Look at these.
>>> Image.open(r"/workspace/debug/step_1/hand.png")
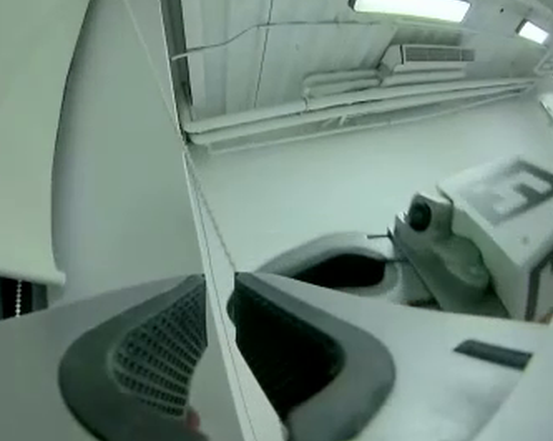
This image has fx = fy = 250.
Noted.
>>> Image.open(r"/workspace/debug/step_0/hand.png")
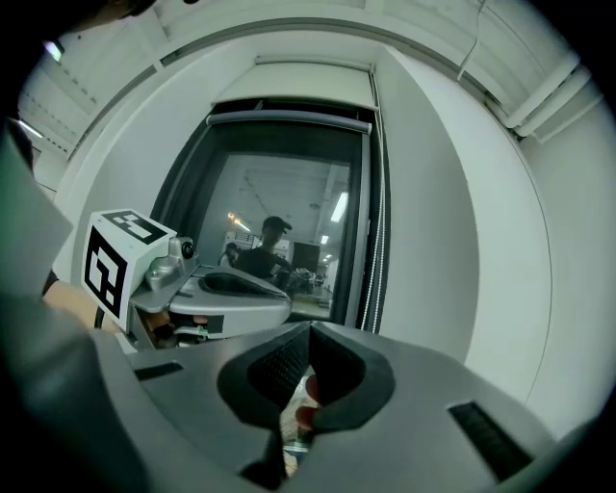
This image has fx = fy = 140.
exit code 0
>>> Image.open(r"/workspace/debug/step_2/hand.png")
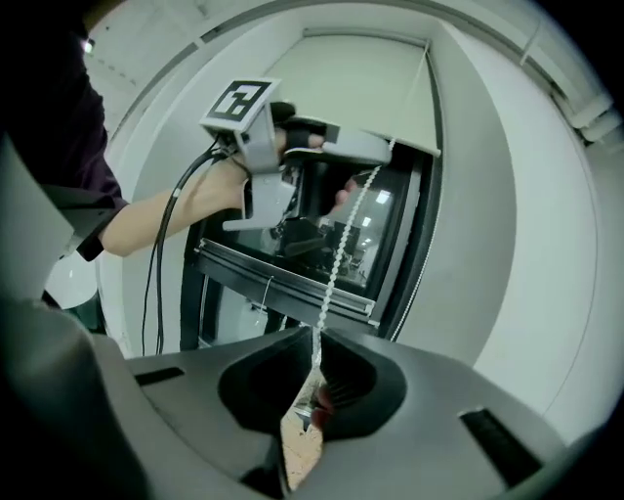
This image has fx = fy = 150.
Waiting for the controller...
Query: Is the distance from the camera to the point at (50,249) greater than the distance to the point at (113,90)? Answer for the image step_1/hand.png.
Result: no
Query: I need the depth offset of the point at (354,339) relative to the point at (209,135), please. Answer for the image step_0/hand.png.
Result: Roughly -40.4 cm.
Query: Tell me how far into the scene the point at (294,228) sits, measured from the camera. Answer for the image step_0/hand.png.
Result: The camera is 43.9 cm from the point at (294,228).
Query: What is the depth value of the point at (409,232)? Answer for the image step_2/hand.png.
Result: Depth: 37.0 cm.
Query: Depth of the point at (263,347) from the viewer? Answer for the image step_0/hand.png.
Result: 6.5 cm, roughly.
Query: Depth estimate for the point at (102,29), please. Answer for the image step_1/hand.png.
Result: 42.4 cm or so.
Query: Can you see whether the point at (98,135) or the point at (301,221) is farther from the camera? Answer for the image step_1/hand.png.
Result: I think the point at (301,221).
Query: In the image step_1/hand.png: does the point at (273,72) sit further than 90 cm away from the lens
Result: yes
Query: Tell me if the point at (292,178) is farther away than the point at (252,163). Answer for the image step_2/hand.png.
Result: yes
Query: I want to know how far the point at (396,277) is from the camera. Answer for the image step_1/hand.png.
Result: 15.3 cm from the camera.
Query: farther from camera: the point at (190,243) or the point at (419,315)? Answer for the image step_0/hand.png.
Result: The point at (419,315) is more distant.
